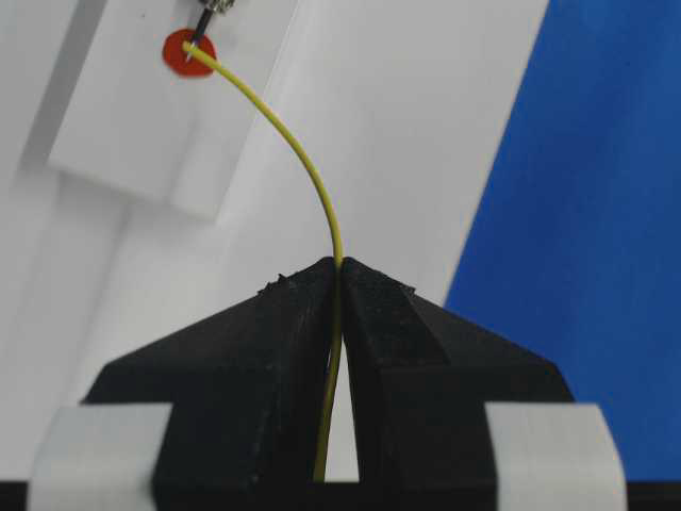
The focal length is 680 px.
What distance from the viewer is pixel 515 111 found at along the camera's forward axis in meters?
0.258

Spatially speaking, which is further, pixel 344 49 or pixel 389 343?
pixel 344 49

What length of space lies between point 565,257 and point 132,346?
0.164 meters

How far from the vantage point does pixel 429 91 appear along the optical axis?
0.245 m

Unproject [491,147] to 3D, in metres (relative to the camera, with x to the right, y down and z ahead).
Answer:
(0.060, -0.038, 0.251)

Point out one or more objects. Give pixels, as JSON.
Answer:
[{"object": "solder", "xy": [301, 159]}]

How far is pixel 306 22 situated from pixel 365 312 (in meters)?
0.155

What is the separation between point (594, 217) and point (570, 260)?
0.063ft

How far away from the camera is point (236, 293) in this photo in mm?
233

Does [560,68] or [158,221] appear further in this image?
[560,68]

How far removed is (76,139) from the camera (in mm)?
207

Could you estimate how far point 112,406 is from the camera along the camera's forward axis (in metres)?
0.070

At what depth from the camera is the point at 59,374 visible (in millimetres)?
223

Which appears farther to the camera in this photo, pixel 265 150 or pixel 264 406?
pixel 265 150

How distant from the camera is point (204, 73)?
21.2 cm

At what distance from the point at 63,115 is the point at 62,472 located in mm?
182

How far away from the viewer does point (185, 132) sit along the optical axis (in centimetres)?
21.2

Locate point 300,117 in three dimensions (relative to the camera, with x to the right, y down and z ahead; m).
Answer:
(-0.010, -0.047, 0.238)
